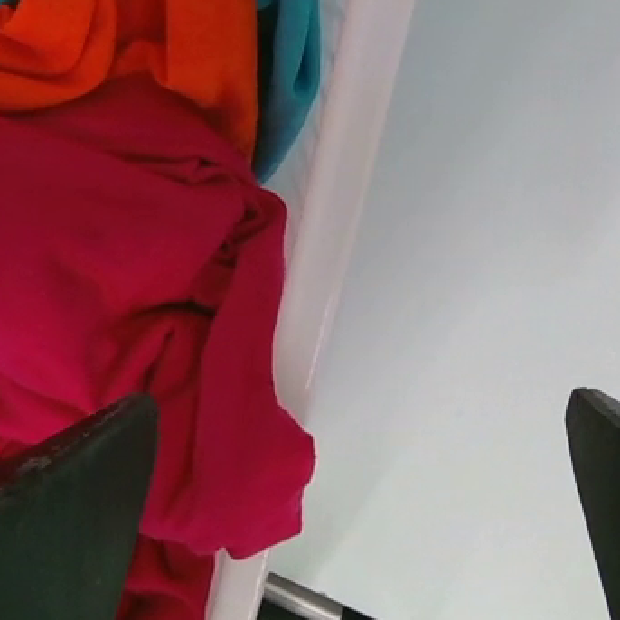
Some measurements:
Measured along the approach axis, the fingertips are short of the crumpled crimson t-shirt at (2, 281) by 0.030 m.
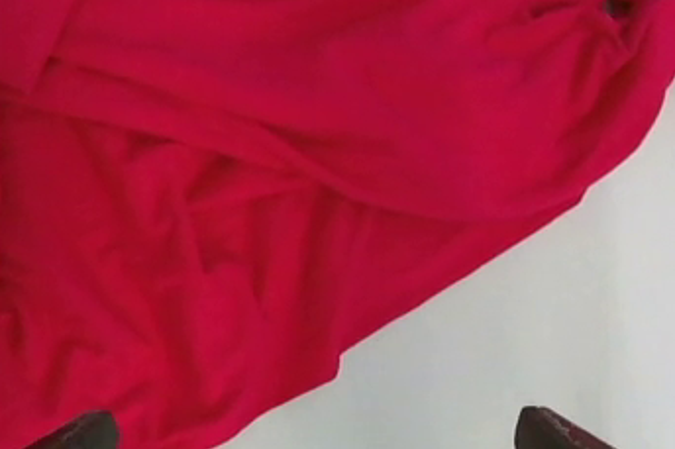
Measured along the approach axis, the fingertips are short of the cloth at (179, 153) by 0.204 m.
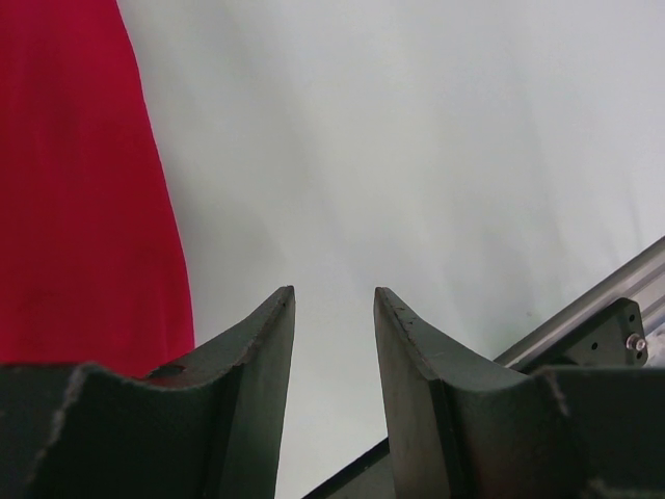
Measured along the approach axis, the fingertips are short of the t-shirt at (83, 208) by 0.041 m.
